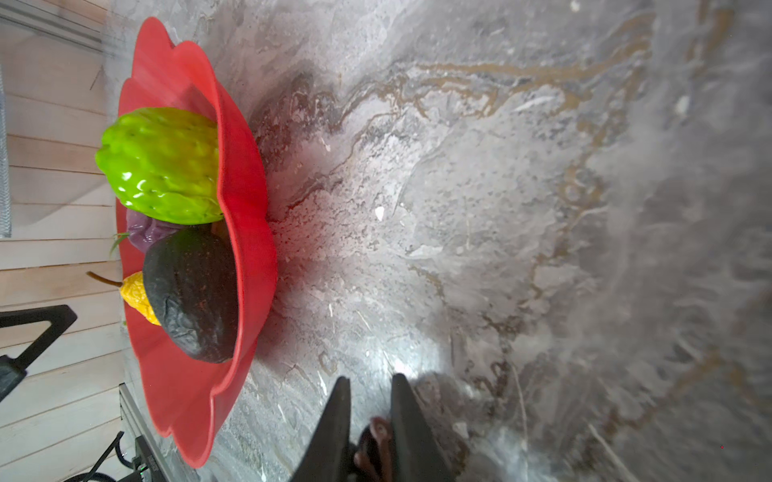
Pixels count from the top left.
If the gripper were to line up with the bumpy green ball seen at (157, 156), would it shift left or right?
Left

How far should the fingers shift up or down, in the wrist frame, to be in line with the bumpy green ball seen at (157, 156) in centimetres?
5.8 centimeters up

Could you work out how far sideways the hand needs to shift to line up with the dark avocado seen at (189, 270) in centimetres?
11.0 centimeters left

How much farther forward along the gripper's axis is the bumpy green ball seen at (157, 156) than the fingertips in centimetres?
9.1 centimeters

How far does the arm still need to advance before the fingertips are even with the dark avocado seen at (189, 270) in centimetres?
8.2 centimeters

What's the forward offset of the red fruit bowl seen at (191, 389) from the fingertips along the tool axis in centimetres?
7.1 centimeters

